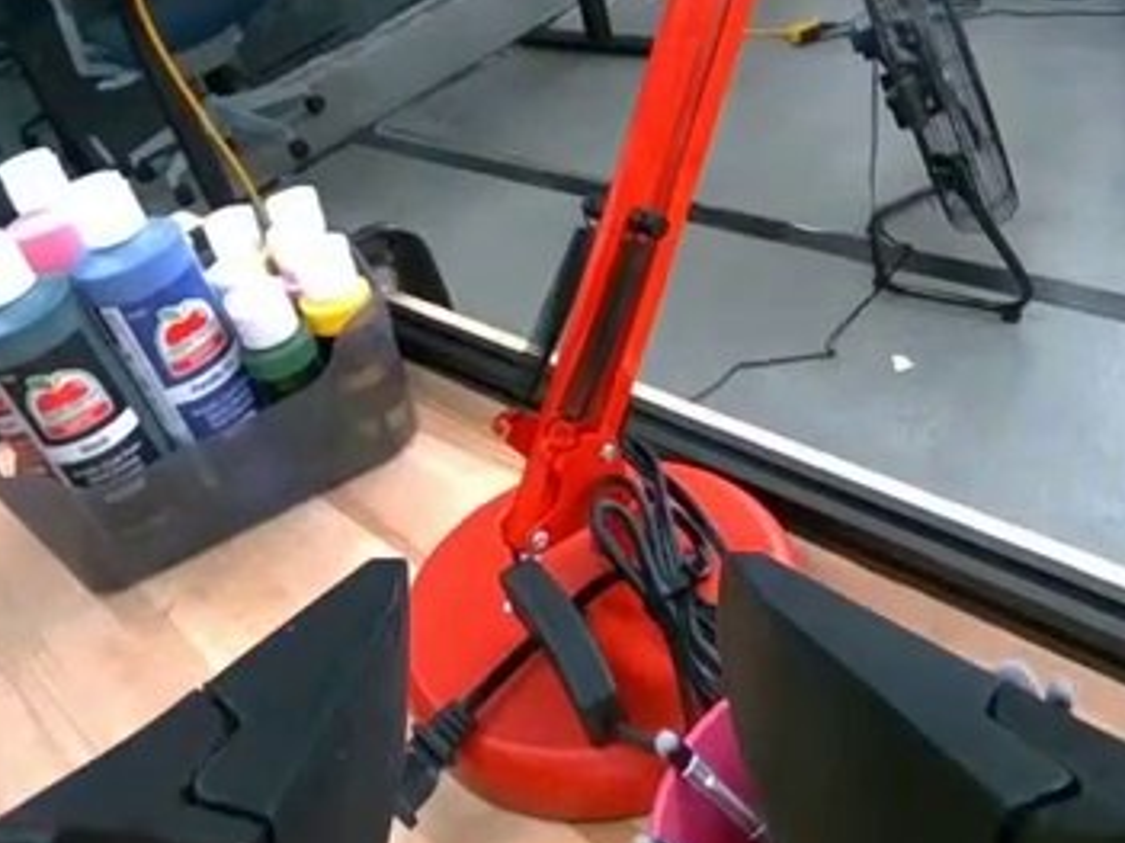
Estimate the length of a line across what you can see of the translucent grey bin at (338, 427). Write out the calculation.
Physical size ≈ 18.3 cm
Edges: (18, 514), (408, 396)
Size in the image = √((408 - 18)² + (514 - 396)²) = 407 px
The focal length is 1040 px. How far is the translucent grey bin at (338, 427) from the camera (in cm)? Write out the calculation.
Depth = focal length · physical size / size in the image = 1040 · 18.3 / 407 = 46.8 cm
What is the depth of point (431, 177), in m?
2.859
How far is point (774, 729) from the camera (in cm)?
9.0
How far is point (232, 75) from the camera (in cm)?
357.2
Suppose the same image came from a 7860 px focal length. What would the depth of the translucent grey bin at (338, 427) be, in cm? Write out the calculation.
Depth = focal length · physical size / size in the image = 7860 · 18.3 / 407 = 353.4 cm
